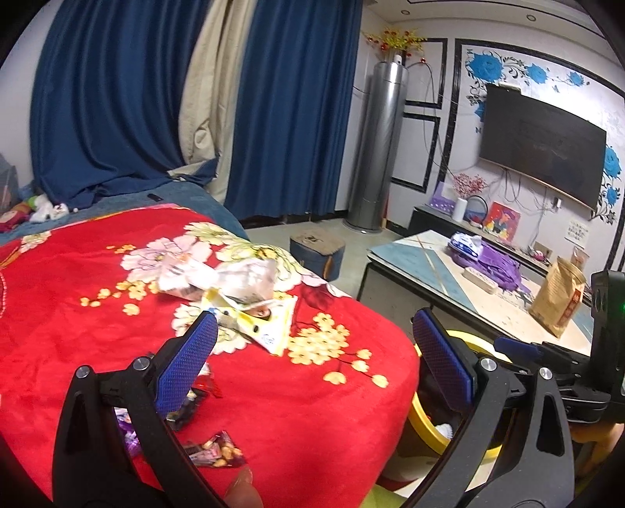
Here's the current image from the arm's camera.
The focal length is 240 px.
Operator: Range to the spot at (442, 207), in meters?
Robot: About 1.942 meters.
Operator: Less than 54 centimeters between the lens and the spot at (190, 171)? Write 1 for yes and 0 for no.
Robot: 0
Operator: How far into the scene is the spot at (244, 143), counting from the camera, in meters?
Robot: About 1.624 meters.
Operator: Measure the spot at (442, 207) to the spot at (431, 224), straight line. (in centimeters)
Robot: About 32.9 centimeters.
